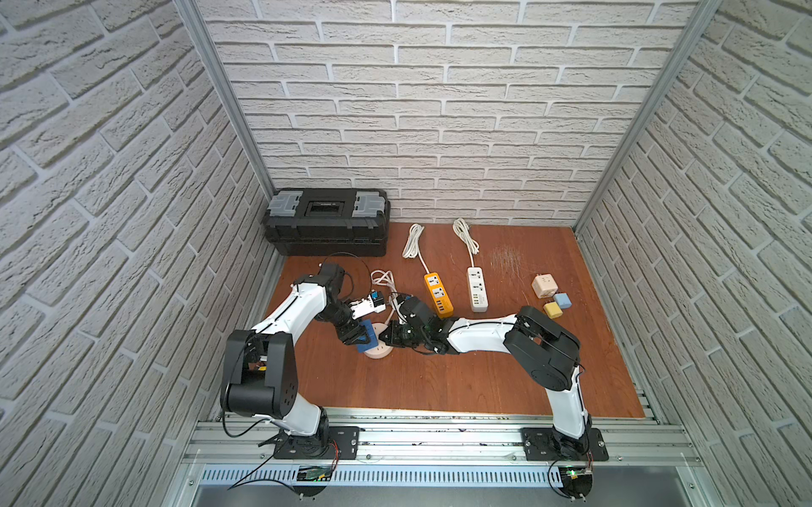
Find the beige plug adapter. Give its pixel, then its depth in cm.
(544, 285), 99.7 cm
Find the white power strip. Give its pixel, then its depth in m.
(480, 303), 0.981 m
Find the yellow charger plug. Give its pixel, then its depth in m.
(552, 310), 0.976 m
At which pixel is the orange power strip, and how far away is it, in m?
(442, 301), 0.981 m
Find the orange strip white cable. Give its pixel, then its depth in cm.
(411, 250), 110.1 cm
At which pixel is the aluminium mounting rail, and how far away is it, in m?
(413, 449), 0.761 m
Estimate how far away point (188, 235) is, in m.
0.73
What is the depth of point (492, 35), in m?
0.76
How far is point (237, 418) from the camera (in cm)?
43.8
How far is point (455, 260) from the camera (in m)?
1.12
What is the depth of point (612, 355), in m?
0.91
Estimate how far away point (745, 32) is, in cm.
62.9
